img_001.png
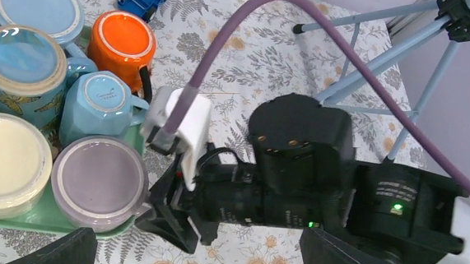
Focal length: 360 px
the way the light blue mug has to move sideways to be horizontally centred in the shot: right.
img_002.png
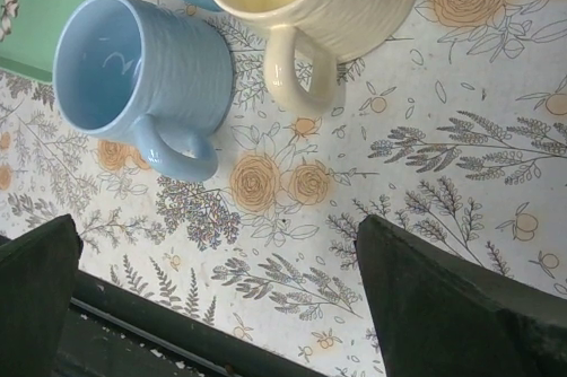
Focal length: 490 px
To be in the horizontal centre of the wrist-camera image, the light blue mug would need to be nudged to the right.
